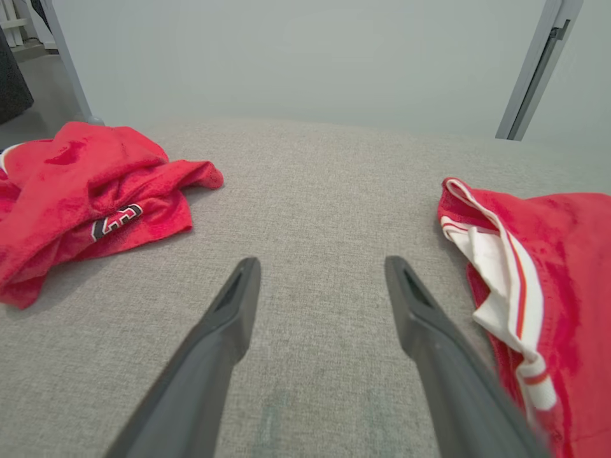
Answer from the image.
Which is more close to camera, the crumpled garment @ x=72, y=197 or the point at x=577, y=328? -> The point at x=577, y=328.
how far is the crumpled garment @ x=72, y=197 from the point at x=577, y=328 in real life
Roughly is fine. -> 282 mm.
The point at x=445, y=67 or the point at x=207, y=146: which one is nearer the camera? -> The point at x=207, y=146.
